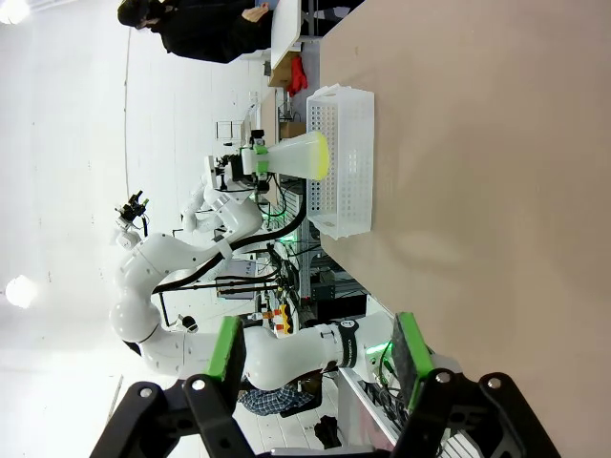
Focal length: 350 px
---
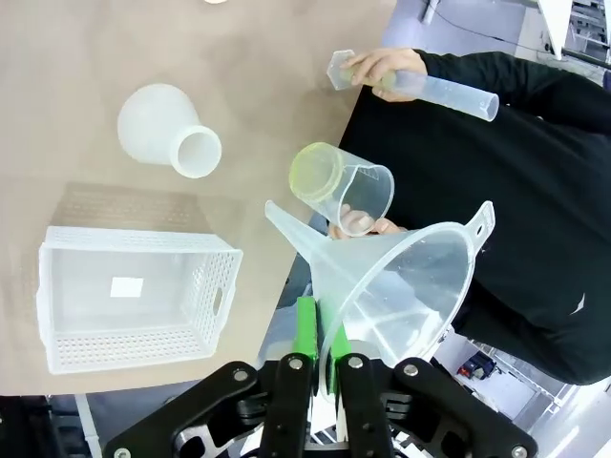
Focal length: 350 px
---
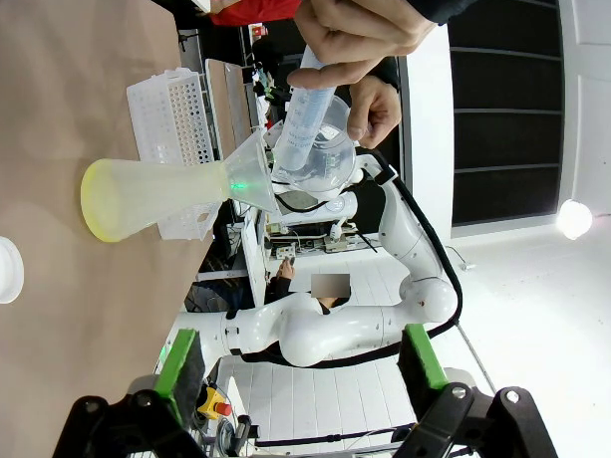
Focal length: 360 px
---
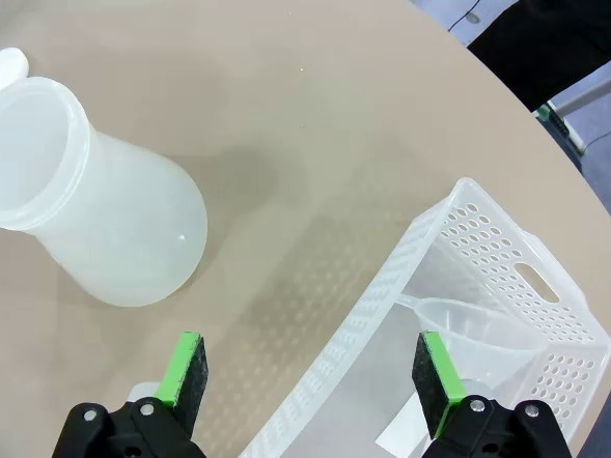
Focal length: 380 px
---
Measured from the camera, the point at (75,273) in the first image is 400.5 cm away.
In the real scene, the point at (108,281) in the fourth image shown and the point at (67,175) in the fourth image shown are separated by 10.5 cm, point to point.
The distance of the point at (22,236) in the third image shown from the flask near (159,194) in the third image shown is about 15.5 cm.
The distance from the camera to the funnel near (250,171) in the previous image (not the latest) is 36.3 cm.
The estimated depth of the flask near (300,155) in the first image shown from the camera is 68.7 cm.
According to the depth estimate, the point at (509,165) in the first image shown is 31.8 cm from the camera.
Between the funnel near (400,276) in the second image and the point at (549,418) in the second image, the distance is 762.3 cm.
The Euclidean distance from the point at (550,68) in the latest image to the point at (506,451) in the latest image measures 85.8 cm.
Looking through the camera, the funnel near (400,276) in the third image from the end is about 17.7 cm away.
